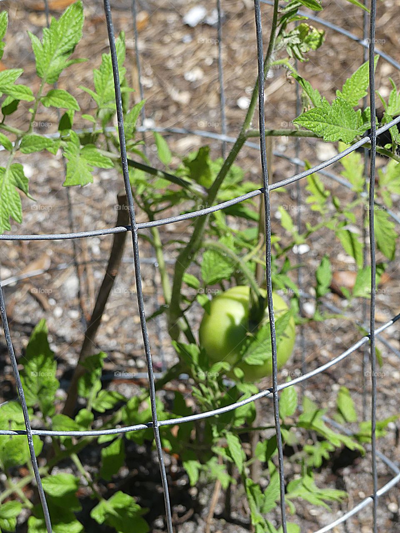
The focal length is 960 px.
Prompt: How much jaw opening does the green tomato at 236,330 require (millimeters)? Reply in plain English.
Response: Somewhere near 73 mm.

Prompt: I'd like to know which is nearer the camera: the serrated green leaf at 40,371 or the tomato leaf at 333,121. Reply in plain English.
Response: The tomato leaf is closer.

Prompt: how far away is the green tomato at 236,330 from the camera in this shot
Report lengths in millimeters. Reply in plain English.
Response: Roughly 732 mm from the viewpoint.

